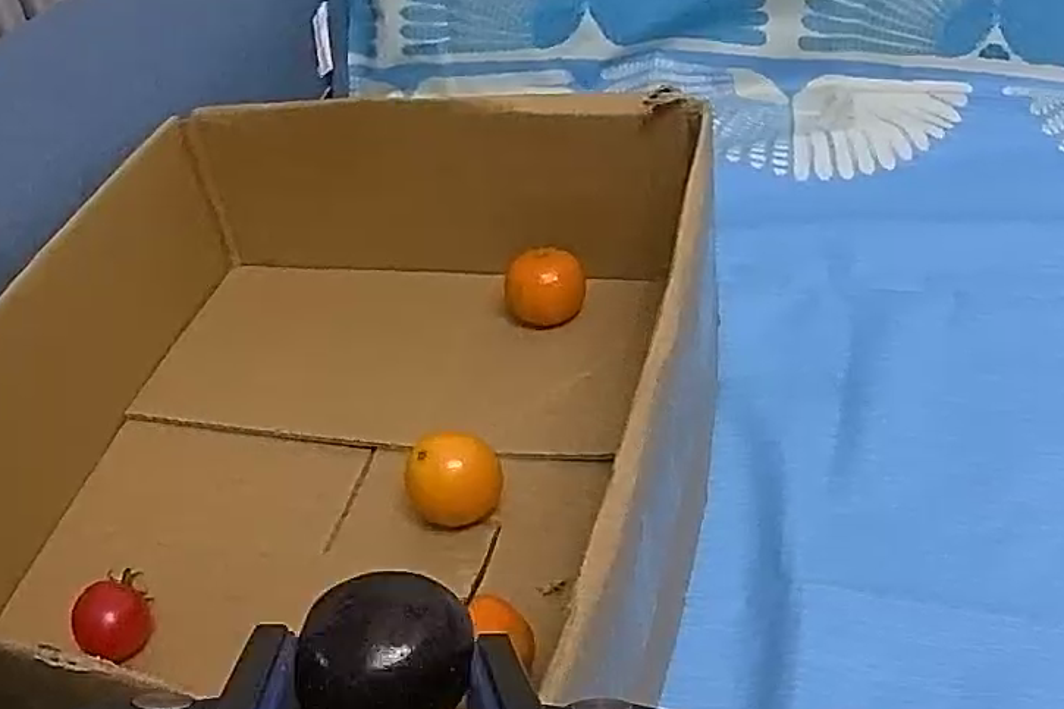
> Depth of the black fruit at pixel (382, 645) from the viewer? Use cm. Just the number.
12.7
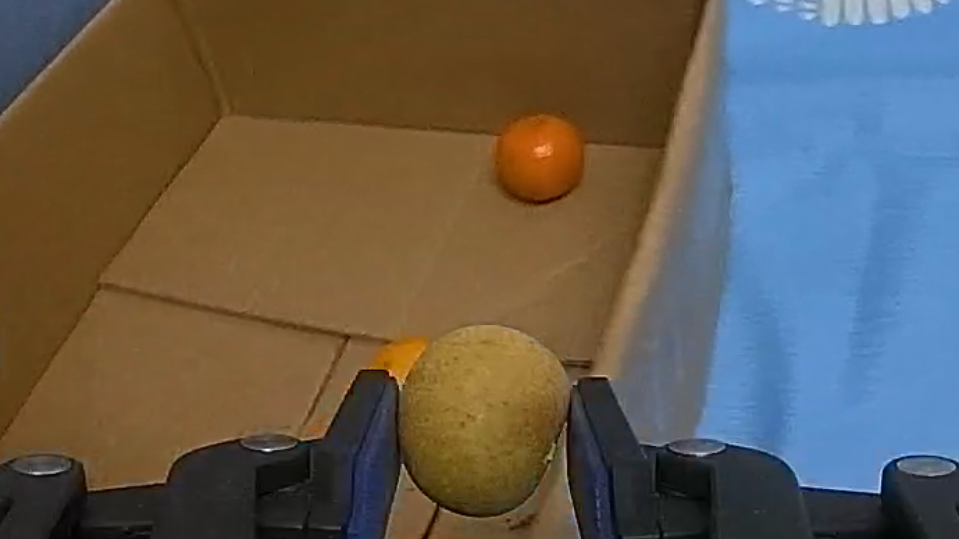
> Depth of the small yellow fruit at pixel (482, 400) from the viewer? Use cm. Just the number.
12.9
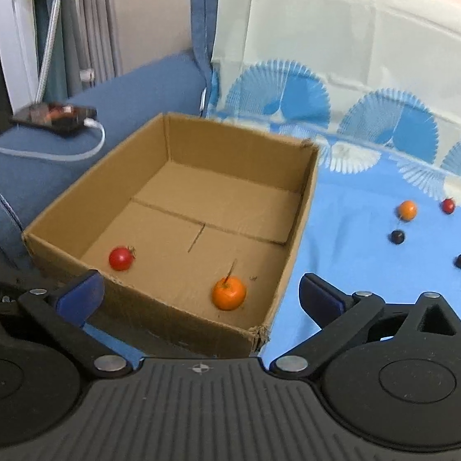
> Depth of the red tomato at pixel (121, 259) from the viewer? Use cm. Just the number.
38.0
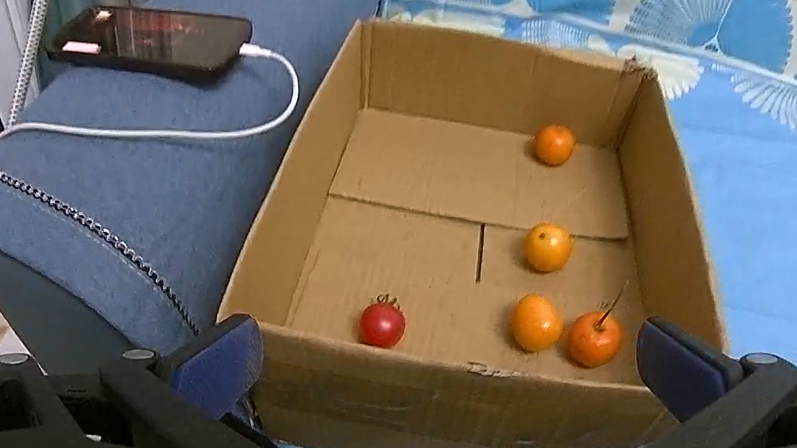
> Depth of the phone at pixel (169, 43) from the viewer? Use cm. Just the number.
37.3
